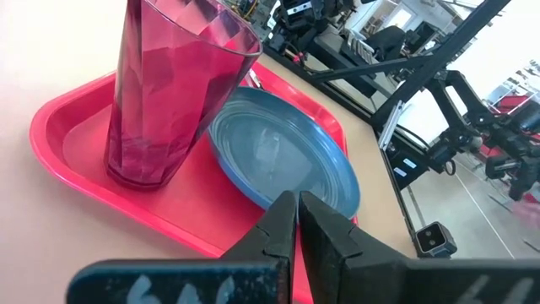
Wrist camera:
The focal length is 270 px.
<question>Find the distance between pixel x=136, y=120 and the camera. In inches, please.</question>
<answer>Approximately 7.6 in</answer>
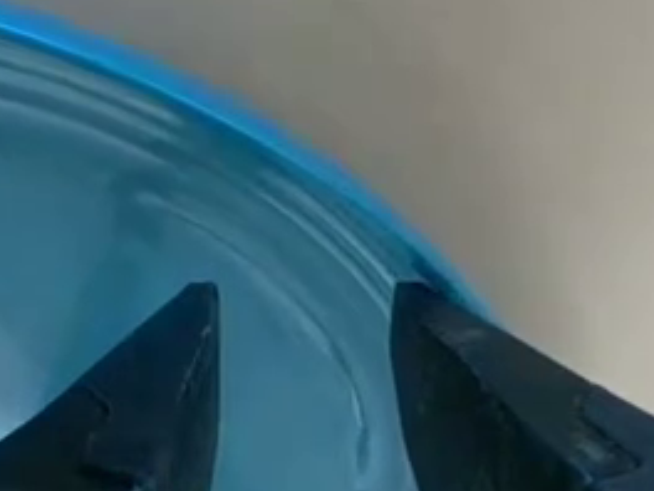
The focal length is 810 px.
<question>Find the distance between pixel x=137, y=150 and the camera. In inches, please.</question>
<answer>Approximately 5.0 in</answer>
